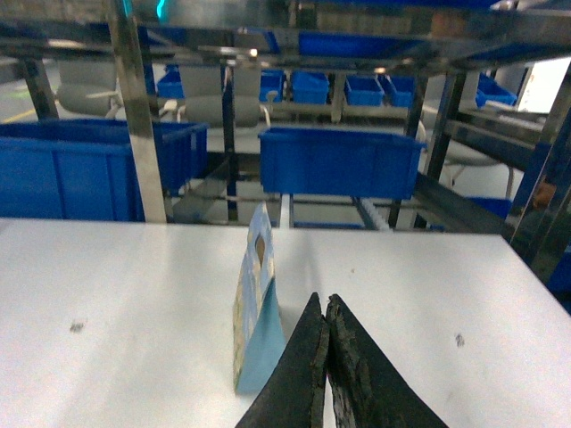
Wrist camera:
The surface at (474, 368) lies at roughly 40.3 centimeters from the camera.
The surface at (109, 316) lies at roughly 44.6 centimeters from the camera.
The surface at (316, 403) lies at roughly 6.5 centimeters from the camera.
